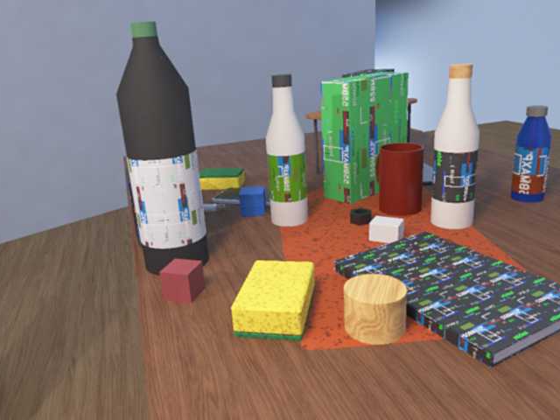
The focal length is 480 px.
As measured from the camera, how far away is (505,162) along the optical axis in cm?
104.4

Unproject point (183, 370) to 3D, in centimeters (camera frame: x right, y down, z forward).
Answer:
(-8.9, 14.8, 44.0)

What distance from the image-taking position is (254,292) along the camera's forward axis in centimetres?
49.8

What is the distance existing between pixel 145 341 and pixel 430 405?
27.8cm

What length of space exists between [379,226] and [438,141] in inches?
5.88

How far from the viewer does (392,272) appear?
567 millimetres

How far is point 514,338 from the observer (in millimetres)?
436

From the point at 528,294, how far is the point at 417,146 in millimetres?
343

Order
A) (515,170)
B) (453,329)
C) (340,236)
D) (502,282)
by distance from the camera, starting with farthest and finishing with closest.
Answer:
(515,170), (340,236), (502,282), (453,329)

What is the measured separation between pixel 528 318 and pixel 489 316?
0.112ft

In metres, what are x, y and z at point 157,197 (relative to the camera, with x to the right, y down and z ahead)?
(-0.152, -0.016, 0.587)

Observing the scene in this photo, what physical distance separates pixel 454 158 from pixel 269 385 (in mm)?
431

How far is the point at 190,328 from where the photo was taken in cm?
50.5

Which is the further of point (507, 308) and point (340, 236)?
point (340, 236)

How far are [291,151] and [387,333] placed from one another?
34.8cm

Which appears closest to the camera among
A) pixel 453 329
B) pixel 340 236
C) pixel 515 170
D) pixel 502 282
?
pixel 453 329

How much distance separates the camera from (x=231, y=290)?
579 millimetres

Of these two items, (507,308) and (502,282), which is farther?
(502,282)

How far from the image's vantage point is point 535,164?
77.9 cm

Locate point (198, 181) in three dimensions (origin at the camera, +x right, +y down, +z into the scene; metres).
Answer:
(-0.107, -0.037, 0.620)

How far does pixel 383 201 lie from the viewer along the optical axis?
0.789 meters

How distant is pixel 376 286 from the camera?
1.567 ft

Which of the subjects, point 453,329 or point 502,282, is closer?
point 453,329
